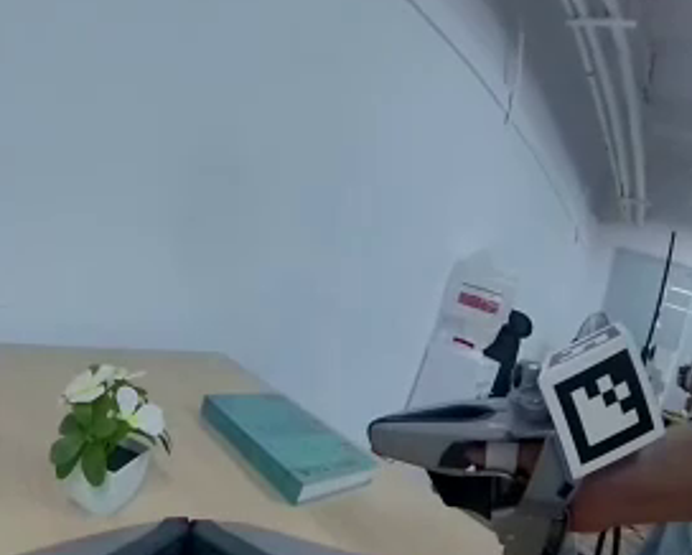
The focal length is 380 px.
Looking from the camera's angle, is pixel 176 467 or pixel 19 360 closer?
pixel 176 467

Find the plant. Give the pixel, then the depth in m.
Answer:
[105, 434], 0.261 m

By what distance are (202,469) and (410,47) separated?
1566mm

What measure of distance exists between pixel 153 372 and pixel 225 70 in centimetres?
74.5

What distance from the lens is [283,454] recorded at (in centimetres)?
46.7

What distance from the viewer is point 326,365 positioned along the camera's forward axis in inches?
54.41

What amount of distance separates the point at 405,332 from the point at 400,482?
119.1cm

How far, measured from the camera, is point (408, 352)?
5.933 feet

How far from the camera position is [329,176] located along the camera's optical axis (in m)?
1.22

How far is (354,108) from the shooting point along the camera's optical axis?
1.26m

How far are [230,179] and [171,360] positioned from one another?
47.7 centimetres

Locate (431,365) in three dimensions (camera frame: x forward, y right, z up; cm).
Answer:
(192.3, 41.9, -40.9)

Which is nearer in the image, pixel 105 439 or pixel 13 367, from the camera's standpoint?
pixel 105 439

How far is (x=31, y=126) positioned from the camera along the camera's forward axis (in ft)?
1.86

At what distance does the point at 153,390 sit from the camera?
0.59 metres

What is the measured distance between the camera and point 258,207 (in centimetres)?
102.7

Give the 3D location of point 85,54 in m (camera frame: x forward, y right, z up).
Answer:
(0.628, -0.481, 0.490)

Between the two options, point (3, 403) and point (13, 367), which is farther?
point (13, 367)
